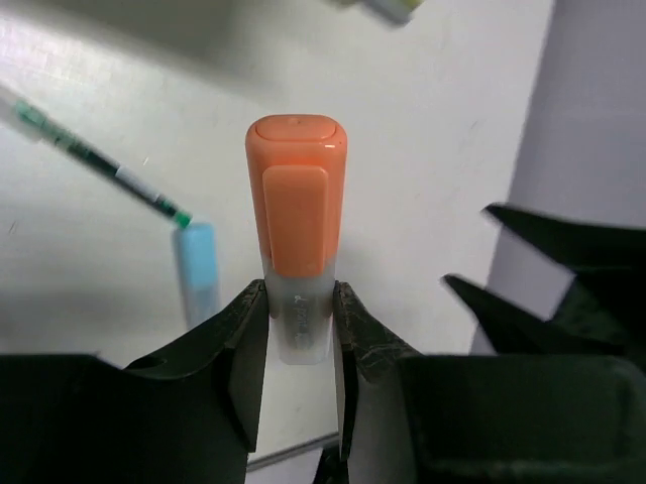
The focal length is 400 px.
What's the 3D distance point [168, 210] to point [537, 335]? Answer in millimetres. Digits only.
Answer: 236
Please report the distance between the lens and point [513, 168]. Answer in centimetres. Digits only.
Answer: 66.2
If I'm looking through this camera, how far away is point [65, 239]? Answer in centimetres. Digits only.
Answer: 23.5
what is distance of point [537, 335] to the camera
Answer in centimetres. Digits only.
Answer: 19.3
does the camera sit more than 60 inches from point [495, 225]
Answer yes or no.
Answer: No
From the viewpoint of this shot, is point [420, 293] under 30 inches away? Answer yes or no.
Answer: Yes
